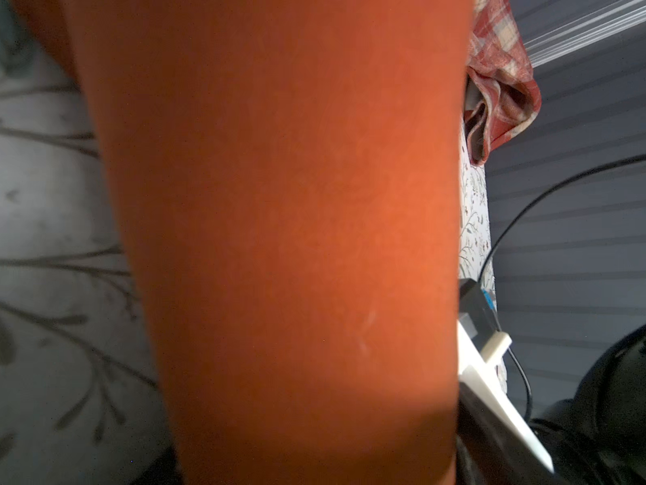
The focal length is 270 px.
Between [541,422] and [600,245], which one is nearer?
[541,422]

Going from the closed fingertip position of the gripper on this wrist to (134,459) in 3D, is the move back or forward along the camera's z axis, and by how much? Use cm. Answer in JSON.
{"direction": "back", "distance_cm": 1.9}

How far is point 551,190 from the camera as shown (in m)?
0.502

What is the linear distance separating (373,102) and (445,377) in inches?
2.30

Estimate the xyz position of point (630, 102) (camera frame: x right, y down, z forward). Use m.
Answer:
(0.553, -0.235, 0.446)

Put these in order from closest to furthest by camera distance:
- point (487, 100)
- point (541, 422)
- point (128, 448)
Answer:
point (128, 448)
point (541, 422)
point (487, 100)

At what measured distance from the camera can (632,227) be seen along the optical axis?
1.391 ft

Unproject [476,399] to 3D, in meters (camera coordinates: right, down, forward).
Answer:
(0.046, 0.044, 0.078)

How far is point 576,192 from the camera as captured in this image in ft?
1.573

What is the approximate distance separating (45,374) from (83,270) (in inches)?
0.88

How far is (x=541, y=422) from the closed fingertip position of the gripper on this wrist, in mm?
189

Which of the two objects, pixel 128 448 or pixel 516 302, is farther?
pixel 516 302

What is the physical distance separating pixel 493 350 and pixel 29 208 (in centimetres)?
17.8

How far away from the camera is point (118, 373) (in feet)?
0.247

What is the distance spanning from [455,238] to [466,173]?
0.425 m

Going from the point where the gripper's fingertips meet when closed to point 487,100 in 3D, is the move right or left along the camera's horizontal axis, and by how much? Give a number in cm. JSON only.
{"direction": "right", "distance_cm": 24.3}

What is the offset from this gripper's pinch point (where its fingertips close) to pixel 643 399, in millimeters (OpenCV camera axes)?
(165, 28, 38)

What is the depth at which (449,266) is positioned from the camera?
58 millimetres

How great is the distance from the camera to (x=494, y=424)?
0.222ft

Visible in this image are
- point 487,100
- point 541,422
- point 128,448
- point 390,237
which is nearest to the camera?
point 390,237

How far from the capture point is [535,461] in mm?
57

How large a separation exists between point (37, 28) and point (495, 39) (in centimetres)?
52.6

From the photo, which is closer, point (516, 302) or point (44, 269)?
point (44, 269)

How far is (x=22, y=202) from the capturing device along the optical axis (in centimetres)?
6.6

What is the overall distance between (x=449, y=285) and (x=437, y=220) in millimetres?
15

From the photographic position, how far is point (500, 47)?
1.257 ft

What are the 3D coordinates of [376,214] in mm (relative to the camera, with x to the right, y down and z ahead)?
(10, -5, 50)
